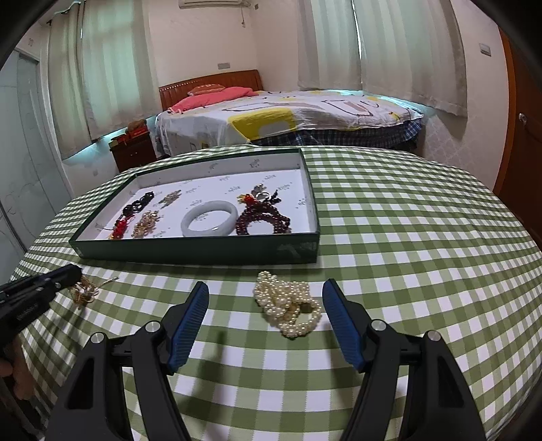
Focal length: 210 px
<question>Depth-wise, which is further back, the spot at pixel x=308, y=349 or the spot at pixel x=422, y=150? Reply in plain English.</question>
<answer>The spot at pixel x=422, y=150 is deeper.</answer>
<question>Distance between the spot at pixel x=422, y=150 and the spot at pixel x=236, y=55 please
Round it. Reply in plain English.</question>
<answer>Around 252 cm.</answer>
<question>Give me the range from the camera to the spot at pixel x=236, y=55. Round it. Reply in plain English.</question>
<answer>Around 202 cm.</answer>
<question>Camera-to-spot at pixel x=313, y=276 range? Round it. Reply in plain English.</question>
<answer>The spot at pixel x=313, y=276 sits about 17 cm away.</answer>
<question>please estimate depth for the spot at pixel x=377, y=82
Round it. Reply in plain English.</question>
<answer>The spot at pixel x=377, y=82 sits about 112 cm away.</answer>
